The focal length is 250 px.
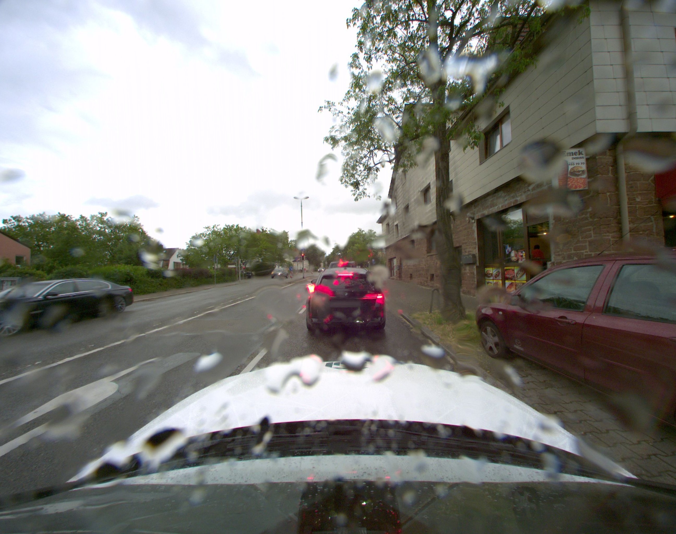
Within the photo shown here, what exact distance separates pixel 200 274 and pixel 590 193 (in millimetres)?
29061

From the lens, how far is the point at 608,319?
2.19 metres

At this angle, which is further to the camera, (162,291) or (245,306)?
(162,291)

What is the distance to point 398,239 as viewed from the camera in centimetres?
2072

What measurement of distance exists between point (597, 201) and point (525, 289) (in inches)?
151

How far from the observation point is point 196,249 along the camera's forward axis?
49.8m

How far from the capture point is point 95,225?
49161mm

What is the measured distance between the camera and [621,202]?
203 inches

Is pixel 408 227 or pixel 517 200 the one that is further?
pixel 408 227

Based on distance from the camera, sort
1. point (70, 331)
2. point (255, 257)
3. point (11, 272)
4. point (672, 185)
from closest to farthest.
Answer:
point (672, 185) < point (70, 331) < point (11, 272) < point (255, 257)

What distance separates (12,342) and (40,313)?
196 cm

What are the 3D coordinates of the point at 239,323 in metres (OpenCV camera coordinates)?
(-2.85, 1.57, 6.97)

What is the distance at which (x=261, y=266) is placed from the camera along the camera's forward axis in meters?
57.6

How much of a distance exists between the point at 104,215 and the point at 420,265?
64.4 m

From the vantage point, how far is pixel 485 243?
31.5ft

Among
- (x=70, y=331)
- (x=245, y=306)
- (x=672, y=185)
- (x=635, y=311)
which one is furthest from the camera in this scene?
(x=245, y=306)

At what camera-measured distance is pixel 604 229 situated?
5263mm

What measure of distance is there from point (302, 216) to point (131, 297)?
77.1ft

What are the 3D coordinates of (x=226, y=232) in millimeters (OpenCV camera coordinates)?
(-25183, -6961, 54921)

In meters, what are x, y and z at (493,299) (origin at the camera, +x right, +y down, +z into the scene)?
(2.35, 0.52, 3.93)

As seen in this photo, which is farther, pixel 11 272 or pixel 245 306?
pixel 11 272

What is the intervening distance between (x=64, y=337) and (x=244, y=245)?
50486 millimetres

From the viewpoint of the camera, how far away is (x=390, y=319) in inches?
208
